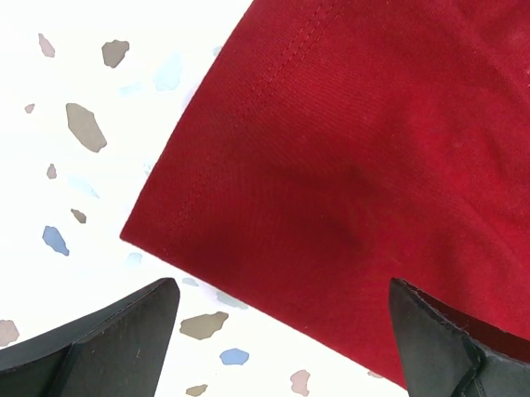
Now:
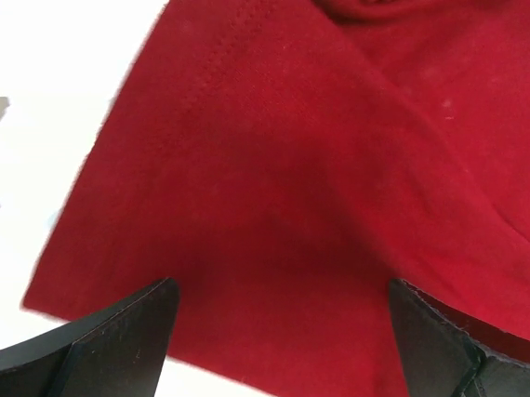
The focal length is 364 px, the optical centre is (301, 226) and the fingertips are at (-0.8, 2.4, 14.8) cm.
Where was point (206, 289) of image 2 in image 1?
[282, 236]
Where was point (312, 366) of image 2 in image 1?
[371, 321]
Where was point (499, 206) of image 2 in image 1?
out of view
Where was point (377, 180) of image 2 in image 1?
[456, 139]
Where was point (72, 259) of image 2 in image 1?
[165, 197]
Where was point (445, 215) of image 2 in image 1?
[518, 178]
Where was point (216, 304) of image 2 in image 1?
[289, 252]
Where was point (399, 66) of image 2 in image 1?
[489, 30]
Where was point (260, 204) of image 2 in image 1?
[343, 156]
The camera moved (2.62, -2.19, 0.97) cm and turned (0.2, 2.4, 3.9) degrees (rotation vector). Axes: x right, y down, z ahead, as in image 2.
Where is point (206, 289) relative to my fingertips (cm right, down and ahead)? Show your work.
Same point in image 1: (282, 236)
Lens distortion: small
With the camera's turn undone = (282, 236) rotated by (-0.2, -2.4, -3.9) degrees = (267, 239)
Parallax in x = 267 - 206 = 61 px
Pixels from centre = 267 - 301 = -34 px
Depth = (focal length * move right - pixels from centre * move ahead) / parallax = (364 * 2.62 - (-34) * 0.97) / 61 = (953.68 - (-32.98)) / 61 = 986.66 / 61 = 16.2 cm
Right of the camera = (x - centre x) * depth / focal length = (206 - 301) * 16.2 / 364 = -4.2 cm
Down from the camera = (y - centre y) * depth / focal length = (289 - 226) * 16.2 / 364 = 2.8 cm
From the fingertips = (right, down, depth) - fingertips = (-4.2, 2.8, 16.2) - (-0.8, 2.4, 14.8) = (-3.4, 0.4, 1.4) cm
Between the fingers? maybe
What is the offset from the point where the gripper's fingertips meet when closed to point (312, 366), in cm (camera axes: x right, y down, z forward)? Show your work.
Same point in image 1: (371, 321)
Lens distortion: small
With the camera's turn undone = (371, 321) rotated by (-0.2, -2.4, -3.9) degrees = (362, 317)
Parallax in x = 362 - 312 = 50 px
Pixels from centre = 362 - 301 = 61 px
Depth = (focal length * move right - pixels from centre * move ahead) / parallax = (364 * 2.62 - 61 * 0.97) / 50 = (953.68 - 59.17) / 50 = 894.51 / 50 = 17.9 cm
Right of the camera = (x - centre x) * depth / focal length = (312 - 301) * 17.9 / 364 = 0.5 cm
Down from the camera = (y - centre y) * depth / focal length = (366 - 226) * 17.9 / 364 = 6.9 cm
From the fingertips = (right, down, depth) - fingertips = (0.5, 6.9, 17.9) - (-0.8, 2.4, 14.8) = (1.3, 4.5, 3.1) cm
Between the fingers? no
